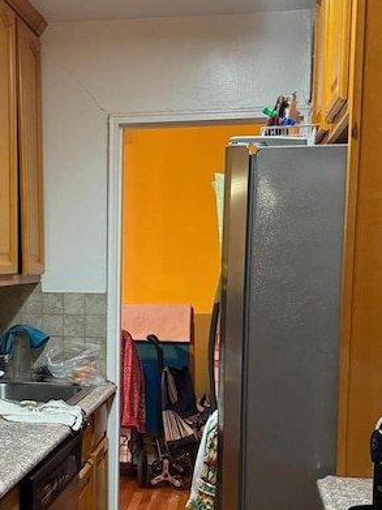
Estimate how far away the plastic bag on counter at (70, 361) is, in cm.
340.4
